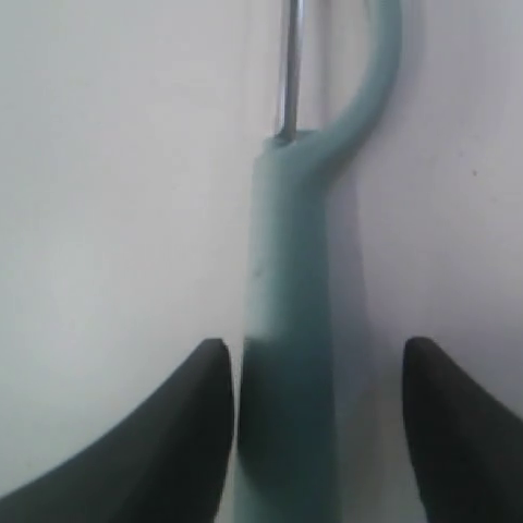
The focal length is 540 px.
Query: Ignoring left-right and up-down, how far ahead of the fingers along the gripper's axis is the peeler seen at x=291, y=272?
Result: About 9 mm.
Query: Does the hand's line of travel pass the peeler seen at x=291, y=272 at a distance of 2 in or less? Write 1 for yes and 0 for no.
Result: 1
